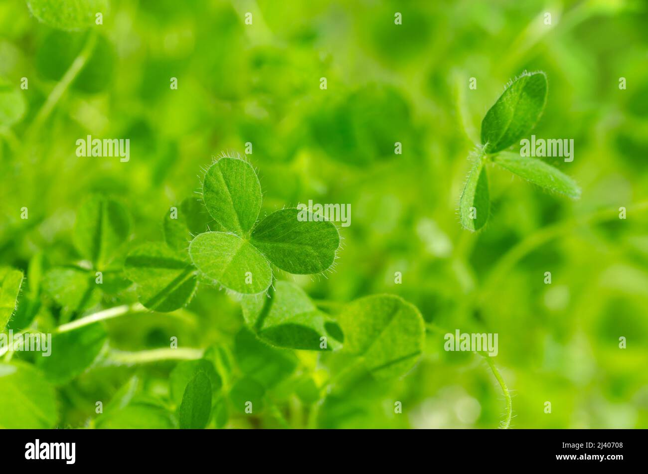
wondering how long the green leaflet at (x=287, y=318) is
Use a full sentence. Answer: From one end to the other, the green leaflet at (x=287, y=318) is roughly 1.2 cm.
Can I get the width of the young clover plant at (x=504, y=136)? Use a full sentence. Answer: The breadth of the young clover plant at (x=504, y=136) is about 1.3 cm.
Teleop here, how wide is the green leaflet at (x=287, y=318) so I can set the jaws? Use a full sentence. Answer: The true width of the green leaflet at (x=287, y=318) is 0.7 cm.
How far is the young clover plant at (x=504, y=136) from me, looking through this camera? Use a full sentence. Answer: From where the picture was taken, the young clover plant at (x=504, y=136) is about 10.6 cm away.
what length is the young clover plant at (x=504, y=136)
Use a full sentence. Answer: The length of the young clover plant at (x=504, y=136) is about 2.0 cm.
